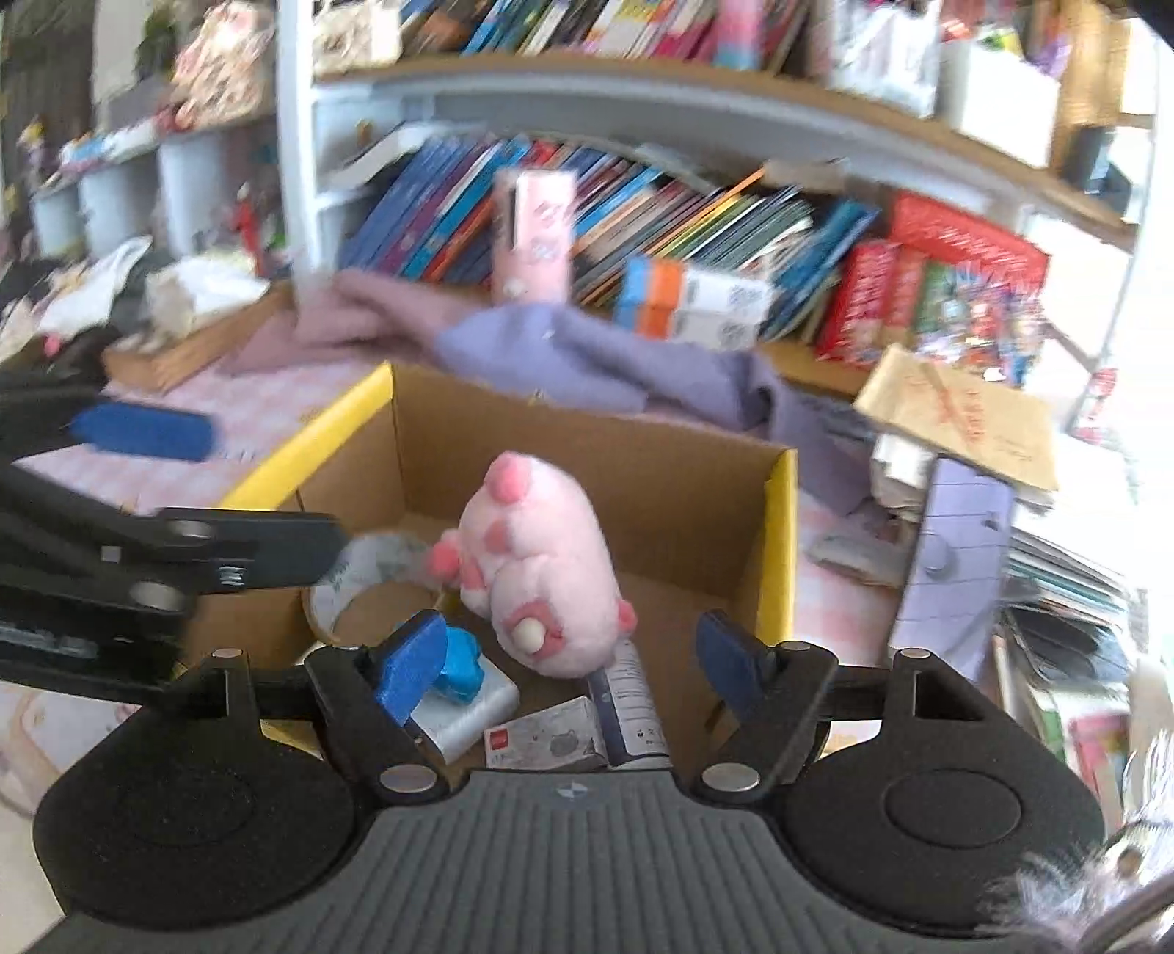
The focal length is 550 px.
Between the cardboard box at (x=695, y=508) and the purple-pink cloth, the more distant from the lens is the purple-pink cloth.
The width of the pink plush pig is 6.9 cm.
The pink plush pig appears at a camera distance of 23.9 cm.
Taking its longest dimension, the pink plush pig measures about 9.7 cm.
